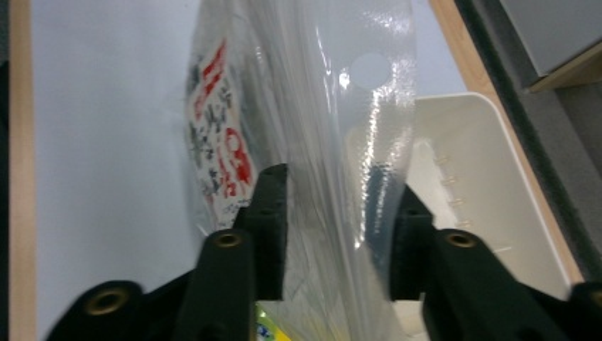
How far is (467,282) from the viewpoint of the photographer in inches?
2.23

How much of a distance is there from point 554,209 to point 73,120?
4.684 ft

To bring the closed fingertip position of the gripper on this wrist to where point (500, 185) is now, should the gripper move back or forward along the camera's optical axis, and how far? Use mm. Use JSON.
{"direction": "forward", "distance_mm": 177}

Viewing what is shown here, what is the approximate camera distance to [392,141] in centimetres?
8.7

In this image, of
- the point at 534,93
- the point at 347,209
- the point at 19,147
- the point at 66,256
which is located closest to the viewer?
the point at 347,209

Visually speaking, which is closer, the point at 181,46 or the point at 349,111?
the point at 349,111

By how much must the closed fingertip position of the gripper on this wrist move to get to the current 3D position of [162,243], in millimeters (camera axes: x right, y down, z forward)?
(-134, 60, 167)

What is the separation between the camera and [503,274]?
5.9 centimetres

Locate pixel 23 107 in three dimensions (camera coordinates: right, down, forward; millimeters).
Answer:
(-264, -60, 292)

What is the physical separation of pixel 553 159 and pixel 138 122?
1445mm

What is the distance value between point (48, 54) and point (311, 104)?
358 mm

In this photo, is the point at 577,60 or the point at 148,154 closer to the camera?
the point at 148,154

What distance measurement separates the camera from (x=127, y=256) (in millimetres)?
270

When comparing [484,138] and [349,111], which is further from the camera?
[484,138]

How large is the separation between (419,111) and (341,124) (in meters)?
0.24

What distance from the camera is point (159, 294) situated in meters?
0.06

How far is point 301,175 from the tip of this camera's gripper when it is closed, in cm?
2.1

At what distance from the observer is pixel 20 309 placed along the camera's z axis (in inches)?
9.61

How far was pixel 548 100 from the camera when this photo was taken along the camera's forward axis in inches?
50.75

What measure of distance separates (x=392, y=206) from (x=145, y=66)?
0.34 m

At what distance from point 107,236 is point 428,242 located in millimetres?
285

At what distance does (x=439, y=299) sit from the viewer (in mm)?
66

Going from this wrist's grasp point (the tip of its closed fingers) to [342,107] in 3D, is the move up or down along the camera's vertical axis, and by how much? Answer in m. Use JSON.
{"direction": "up", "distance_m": 0.024}

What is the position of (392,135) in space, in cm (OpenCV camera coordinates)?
(2.6, -1.0, 8.7)

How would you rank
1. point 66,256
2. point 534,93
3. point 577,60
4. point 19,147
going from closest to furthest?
point 66,256 → point 19,147 → point 577,60 → point 534,93

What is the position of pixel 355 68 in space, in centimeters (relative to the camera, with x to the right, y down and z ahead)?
(1.6, -2.9, 8.9)

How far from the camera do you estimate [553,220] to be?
1.295ft
